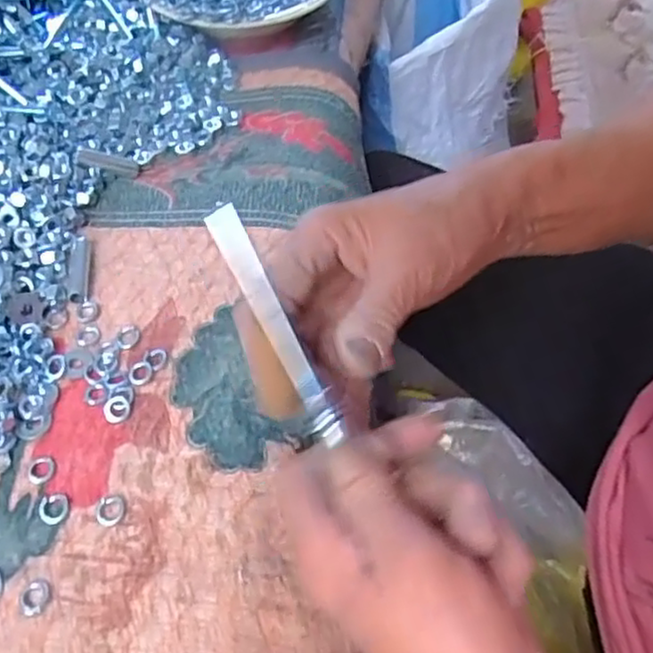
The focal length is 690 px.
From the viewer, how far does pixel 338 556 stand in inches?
9.96

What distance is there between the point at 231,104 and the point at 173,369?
0.216m

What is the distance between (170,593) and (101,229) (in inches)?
8.92

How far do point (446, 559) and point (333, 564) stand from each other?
3.8 cm

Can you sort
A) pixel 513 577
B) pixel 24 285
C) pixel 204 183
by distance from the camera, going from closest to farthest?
1. pixel 513 577
2. pixel 24 285
3. pixel 204 183

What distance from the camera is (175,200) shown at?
1.401 feet

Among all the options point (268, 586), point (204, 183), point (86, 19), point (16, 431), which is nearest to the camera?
point (268, 586)

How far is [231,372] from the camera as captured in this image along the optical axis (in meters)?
0.355

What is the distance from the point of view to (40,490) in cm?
32.0

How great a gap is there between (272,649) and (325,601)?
2.22 inches

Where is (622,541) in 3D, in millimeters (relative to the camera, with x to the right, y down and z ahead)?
(138, 101, 361)

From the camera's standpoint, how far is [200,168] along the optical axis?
445mm

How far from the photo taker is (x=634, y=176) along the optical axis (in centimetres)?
35.8

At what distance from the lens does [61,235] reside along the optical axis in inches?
15.79

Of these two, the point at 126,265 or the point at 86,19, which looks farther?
the point at 86,19

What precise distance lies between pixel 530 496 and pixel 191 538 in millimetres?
402

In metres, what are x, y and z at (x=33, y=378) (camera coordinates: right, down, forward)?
(-0.156, 0.027, 0.351)

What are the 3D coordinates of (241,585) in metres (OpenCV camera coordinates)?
(-0.037, 0.109, 0.297)

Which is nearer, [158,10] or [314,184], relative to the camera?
[314,184]

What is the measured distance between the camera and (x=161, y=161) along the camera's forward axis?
45.0 centimetres

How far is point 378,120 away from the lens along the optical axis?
0.714 metres

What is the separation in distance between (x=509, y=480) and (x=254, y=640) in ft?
1.318

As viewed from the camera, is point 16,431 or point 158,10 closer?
point 16,431
